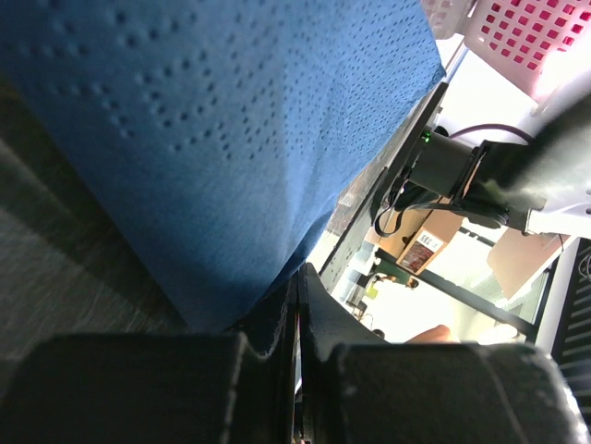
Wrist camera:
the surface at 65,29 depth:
0.034 metres
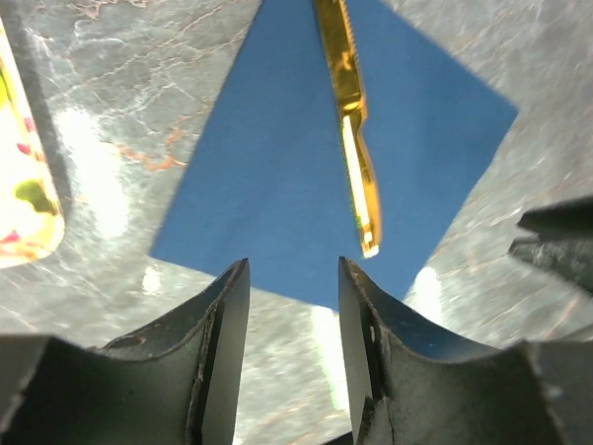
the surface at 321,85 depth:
0.235 metres
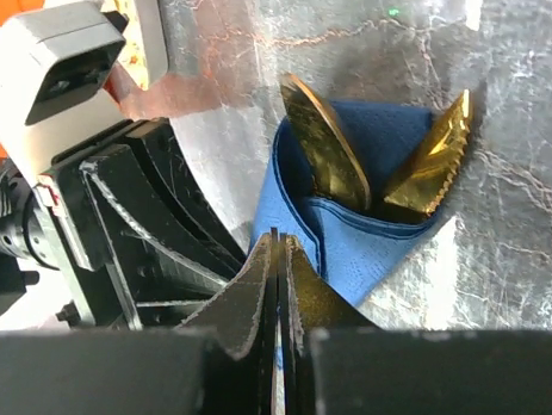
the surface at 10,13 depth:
0.416 metres
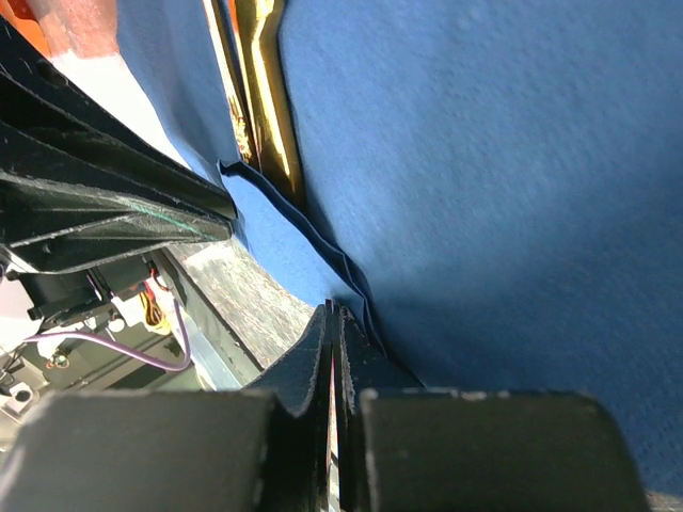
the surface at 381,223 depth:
0.104 metres
